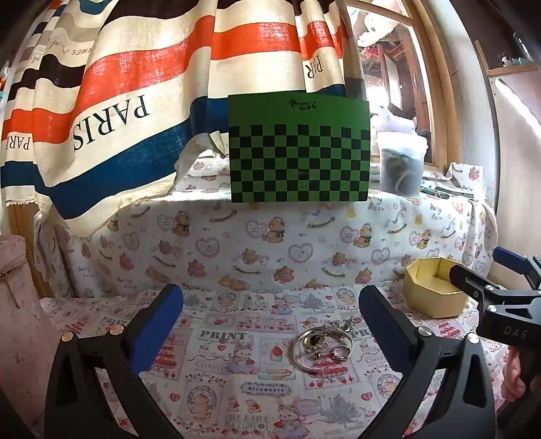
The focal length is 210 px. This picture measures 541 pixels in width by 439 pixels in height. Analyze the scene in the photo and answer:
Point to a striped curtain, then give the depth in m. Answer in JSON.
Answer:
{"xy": [112, 101], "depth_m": 0.176}

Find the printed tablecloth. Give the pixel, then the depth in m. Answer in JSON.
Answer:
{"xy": [216, 365], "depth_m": 0.168}

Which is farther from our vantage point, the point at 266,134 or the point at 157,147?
the point at 157,147

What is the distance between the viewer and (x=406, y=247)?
0.29m

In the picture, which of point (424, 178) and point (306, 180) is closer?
point (306, 180)

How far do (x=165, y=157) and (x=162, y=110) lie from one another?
0.07 m

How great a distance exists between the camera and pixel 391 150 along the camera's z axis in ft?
0.90

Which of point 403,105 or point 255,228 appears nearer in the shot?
point 255,228

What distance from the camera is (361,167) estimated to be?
0.761 ft

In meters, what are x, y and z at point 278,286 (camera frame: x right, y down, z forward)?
(0.014, 0.093, 0.305)

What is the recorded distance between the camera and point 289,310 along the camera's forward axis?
0.846 ft

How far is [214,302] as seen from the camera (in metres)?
0.28

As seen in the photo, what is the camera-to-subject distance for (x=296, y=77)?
29.3 cm

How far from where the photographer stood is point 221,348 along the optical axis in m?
0.19

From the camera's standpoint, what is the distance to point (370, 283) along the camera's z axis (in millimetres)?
303

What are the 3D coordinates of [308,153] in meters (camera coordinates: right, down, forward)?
(0.046, -0.083, 0.226)

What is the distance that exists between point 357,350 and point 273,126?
26.7 cm

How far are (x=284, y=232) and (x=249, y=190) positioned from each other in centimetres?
7.8

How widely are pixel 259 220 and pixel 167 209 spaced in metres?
0.13
